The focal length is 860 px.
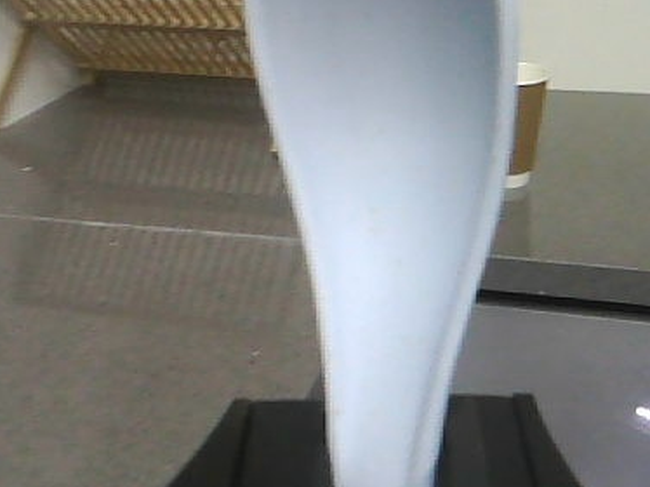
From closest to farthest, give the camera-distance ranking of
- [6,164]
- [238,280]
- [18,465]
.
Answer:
[18,465]
[238,280]
[6,164]

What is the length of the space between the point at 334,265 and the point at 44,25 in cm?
129.2

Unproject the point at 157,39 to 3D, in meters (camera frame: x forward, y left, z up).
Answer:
(1.282, 0.245, 0.299)

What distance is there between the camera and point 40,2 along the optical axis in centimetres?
123.8

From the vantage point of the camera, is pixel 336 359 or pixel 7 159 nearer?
pixel 336 359

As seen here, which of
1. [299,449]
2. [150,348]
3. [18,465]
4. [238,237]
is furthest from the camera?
[238,237]

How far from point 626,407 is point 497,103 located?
868 millimetres

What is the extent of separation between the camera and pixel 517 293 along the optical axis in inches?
34.39

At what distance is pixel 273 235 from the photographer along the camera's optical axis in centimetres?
94.4

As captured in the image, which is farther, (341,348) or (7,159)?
(7,159)

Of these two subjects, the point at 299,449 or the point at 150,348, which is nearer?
the point at 299,449

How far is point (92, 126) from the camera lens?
4.251ft

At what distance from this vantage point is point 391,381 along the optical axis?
115 millimetres

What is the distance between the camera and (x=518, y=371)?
91.8 centimetres

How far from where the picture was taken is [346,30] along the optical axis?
120mm

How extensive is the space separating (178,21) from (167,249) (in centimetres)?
42.6

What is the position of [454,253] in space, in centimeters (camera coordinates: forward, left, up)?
(11.5, -1.7, -0.1)

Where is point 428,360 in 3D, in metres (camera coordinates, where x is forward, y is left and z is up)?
(0.114, -0.014, -0.016)

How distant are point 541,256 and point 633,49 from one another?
60.5cm

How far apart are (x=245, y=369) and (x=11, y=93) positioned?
77.2 centimetres

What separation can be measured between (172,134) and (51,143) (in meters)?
0.164

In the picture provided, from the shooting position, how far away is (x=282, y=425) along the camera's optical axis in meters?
0.113

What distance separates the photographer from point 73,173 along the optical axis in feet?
3.718
